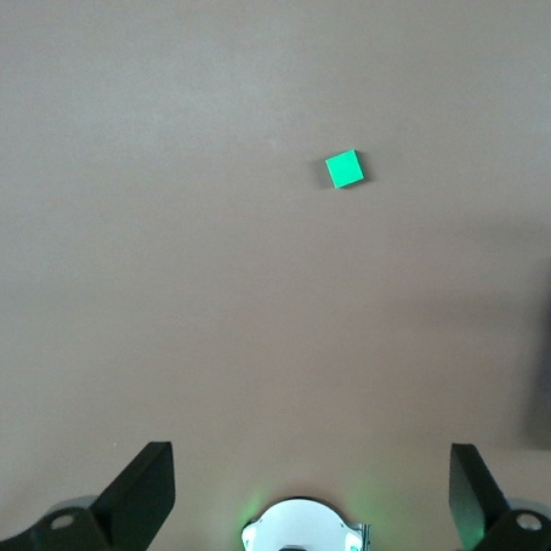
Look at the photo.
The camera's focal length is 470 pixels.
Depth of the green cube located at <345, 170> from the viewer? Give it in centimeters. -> About 54.7 cm from the camera.
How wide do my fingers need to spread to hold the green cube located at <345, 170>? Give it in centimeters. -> The green cube located at <345, 170>: about 3.5 cm.
